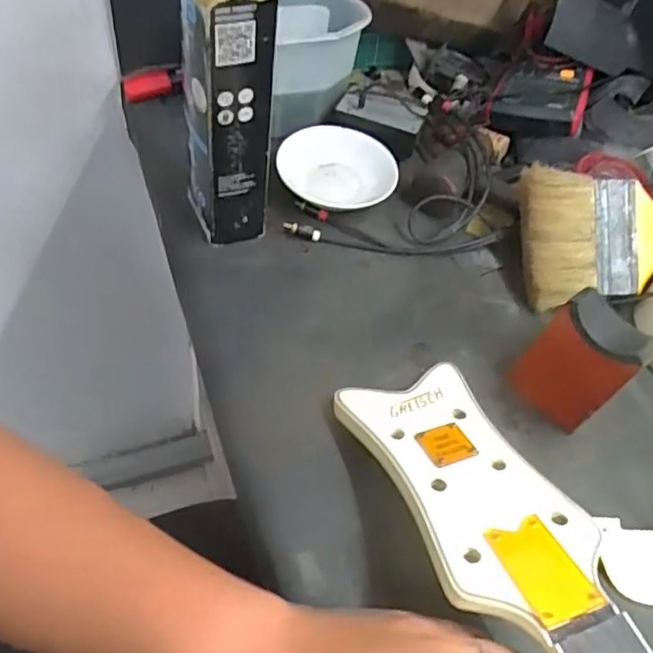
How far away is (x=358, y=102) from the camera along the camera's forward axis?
561 mm

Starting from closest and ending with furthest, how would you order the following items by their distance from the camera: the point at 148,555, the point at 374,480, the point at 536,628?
the point at 536,628
the point at 148,555
the point at 374,480

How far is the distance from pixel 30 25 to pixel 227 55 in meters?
0.330

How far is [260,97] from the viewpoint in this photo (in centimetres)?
39.9

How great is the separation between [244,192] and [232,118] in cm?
6.4

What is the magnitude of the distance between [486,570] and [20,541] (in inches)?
9.13

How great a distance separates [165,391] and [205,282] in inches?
21.94

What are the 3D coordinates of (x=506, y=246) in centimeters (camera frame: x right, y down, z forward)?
(15.4, -6.8, 52.5)

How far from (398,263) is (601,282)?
0.538 ft

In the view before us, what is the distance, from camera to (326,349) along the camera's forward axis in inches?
18.20

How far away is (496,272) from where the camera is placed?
521 millimetres

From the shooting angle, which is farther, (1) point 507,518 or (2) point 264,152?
(2) point 264,152

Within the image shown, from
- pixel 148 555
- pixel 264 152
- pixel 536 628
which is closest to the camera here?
pixel 536 628

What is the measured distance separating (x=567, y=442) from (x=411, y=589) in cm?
16.5

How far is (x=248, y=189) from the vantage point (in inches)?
17.94

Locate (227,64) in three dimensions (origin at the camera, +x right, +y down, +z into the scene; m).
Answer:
(-0.059, -0.155, 0.373)

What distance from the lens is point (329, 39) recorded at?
0.518 m

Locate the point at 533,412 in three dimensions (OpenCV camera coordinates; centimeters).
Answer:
(15.0, 6.3, 44.1)

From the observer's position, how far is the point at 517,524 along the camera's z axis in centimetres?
32.9

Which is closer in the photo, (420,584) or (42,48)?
(420,584)

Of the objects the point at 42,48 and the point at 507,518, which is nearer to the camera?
the point at 507,518

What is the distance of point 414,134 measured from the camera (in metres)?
0.562

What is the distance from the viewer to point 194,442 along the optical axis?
1.153 metres
